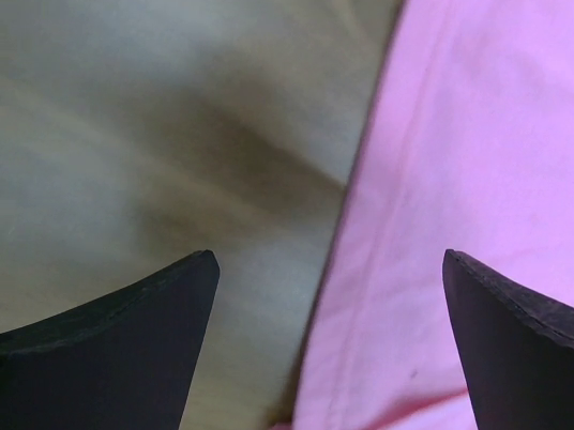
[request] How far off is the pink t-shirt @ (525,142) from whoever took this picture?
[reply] 19.6 cm
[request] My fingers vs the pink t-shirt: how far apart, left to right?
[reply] right by 9.0 cm
